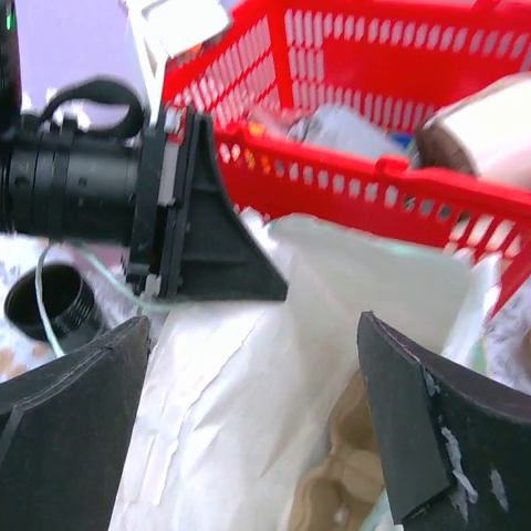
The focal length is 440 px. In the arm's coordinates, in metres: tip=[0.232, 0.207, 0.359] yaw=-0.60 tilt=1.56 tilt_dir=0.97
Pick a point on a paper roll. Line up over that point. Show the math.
Paper roll: at (513, 135)
Going straight down, the gripper lands at: (304, 499)
Offset right in the image: about 0.225 m
Offset up in the image: about 0.277 m
Image right, in the arm's axes = (cos(yaw), sin(yaw)) = (cos(-0.60), sin(-0.60)) = (0.825, -0.565)
Image up, in the arm's axes = (-sin(yaw), cos(yaw)) = (0.565, 0.825)
Move = offset right * image right + offset up * image up = 0.225 * (0.825, -0.565) + 0.277 * (0.565, 0.825) = (0.342, 0.101) m
Target = tip + move = (0.232, 0.207) + (0.342, 0.101) = (0.574, 0.308) m
Length of the move = sqrt(0.342^2 + 0.101^2) = 0.357 m
Already lined up (within 0.02 m)? 0.357 >= 0.02, so no
